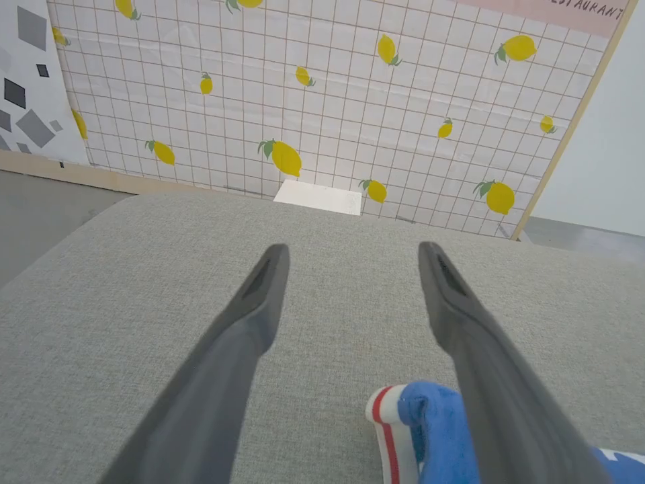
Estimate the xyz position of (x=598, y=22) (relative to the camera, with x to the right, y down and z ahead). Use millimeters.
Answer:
(576, -459, 606)

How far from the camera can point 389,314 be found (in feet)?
0.861

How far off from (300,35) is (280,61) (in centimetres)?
7.2

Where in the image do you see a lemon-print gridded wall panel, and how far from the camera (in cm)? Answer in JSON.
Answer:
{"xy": [329, 101], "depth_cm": 77.6}

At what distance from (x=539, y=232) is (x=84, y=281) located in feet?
4.177

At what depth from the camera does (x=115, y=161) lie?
3.138ft

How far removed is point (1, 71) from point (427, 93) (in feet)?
3.598

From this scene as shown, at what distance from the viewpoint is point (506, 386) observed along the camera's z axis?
2.30 inches

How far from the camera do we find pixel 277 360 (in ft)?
0.730

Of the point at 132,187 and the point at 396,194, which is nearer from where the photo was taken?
the point at 396,194

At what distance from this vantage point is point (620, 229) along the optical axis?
3.472 feet

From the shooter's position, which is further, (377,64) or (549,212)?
(549,212)

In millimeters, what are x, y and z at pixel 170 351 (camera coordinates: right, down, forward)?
(-100, 73, 223)

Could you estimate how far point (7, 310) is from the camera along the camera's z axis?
0.814ft

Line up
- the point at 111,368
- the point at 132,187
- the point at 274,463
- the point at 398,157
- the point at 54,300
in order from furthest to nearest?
the point at 132,187
the point at 398,157
the point at 54,300
the point at 111,368
the point at 274,463

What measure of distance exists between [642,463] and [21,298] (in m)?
0.435

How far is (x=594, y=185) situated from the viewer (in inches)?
38.57

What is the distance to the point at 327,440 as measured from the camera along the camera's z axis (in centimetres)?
18.5
